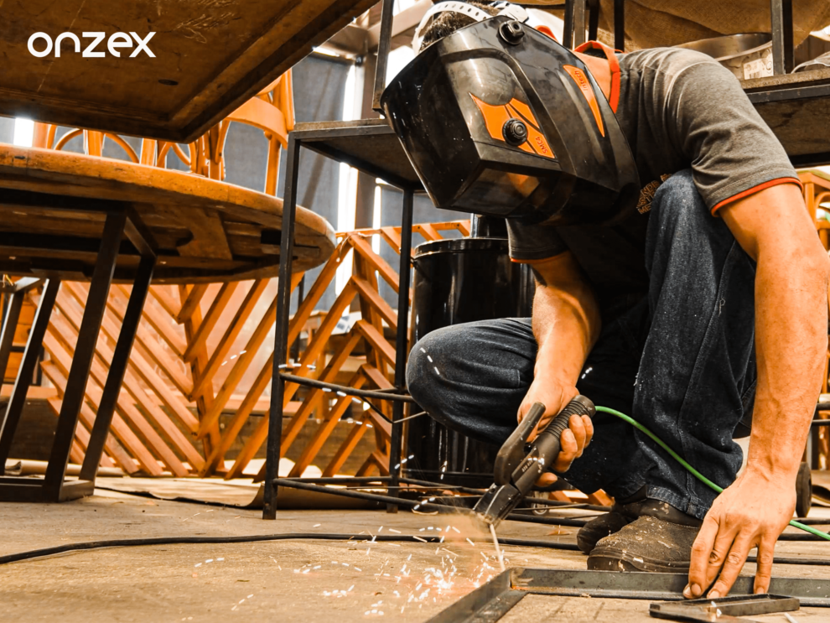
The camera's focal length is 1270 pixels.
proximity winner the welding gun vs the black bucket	The welding gun.
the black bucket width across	0.25 meters.
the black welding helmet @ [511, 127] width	0.24 meters.
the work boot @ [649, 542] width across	0.09 meters.
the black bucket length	0.55 meters.
